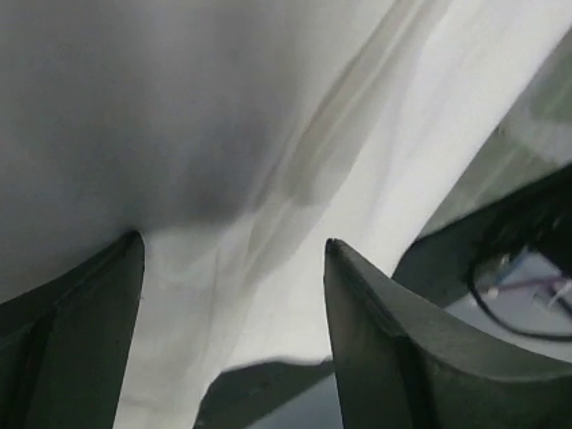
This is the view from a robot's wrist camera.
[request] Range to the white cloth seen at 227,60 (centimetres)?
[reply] 12.5 cm
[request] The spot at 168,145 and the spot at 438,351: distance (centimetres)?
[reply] 8.3 cm
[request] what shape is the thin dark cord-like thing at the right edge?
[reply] It is a curved, bending line.
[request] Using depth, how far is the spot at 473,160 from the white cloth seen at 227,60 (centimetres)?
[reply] 18.0 cm
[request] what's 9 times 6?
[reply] 9 times 6 is 54.
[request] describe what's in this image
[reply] A blurry close-up of pale, creased fabric beneath two dark gripper fingers, with a dark object and a thin cord-like thing off to the right.
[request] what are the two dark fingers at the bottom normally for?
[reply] They are used to grip and hold objects.
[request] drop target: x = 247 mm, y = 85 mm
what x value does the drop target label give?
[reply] 247 mm
